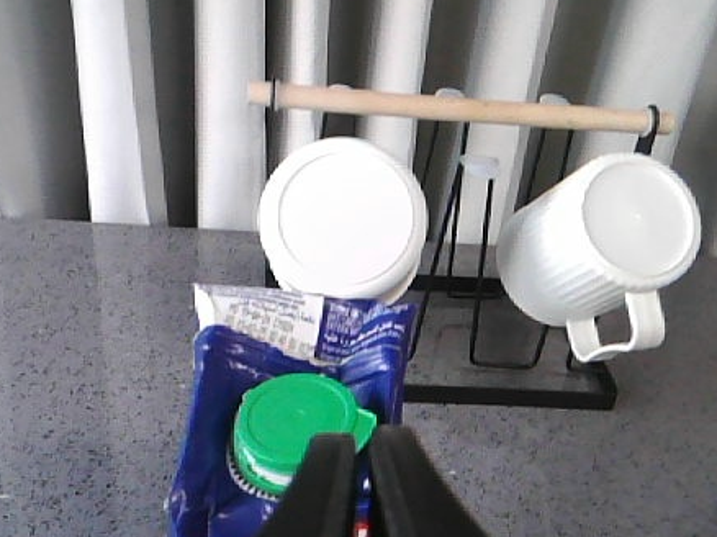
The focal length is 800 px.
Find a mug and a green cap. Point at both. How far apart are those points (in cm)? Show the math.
Mug: pixel (613, 233), depth ~ 40.6 cm
Green cap: pixel (292, 408), depth ~ 19.9 cm
Offset in the image plane ~ 14.9 cm
Depth offset = 40.6 - 19.9 = 20.7 cm
Straight-line distance = sqrt(offset in the image plane**2 + depth offset**2) = sqrt(14.9**2 + 20.7**2) = 25.5 cm
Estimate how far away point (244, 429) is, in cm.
19.4
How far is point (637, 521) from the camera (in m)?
0.431
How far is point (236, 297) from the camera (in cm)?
22.5
